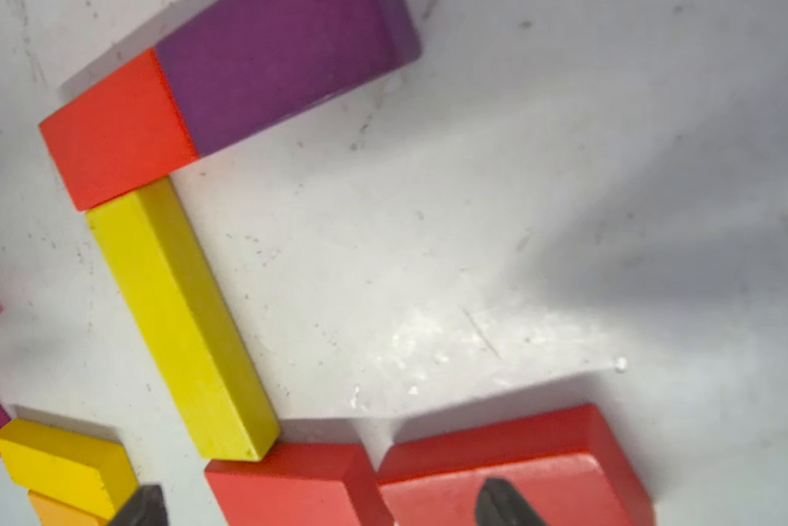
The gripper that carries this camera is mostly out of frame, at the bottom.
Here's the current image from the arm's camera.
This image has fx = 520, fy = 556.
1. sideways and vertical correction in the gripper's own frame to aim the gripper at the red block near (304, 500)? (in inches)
Shift 0.2in to the left and 2.3in down.
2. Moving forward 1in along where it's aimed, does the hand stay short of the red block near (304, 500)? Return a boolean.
true
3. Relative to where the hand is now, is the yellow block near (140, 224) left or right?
Left, I think.
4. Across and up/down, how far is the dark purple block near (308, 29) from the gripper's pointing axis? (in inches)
Go 0.1in to the left and 2.9in up.
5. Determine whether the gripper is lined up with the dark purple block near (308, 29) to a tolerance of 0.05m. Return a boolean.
false
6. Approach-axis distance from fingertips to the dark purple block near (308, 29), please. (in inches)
Close to 1.9in.
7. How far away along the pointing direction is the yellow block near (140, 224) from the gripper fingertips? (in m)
About 0.074m along the axis.
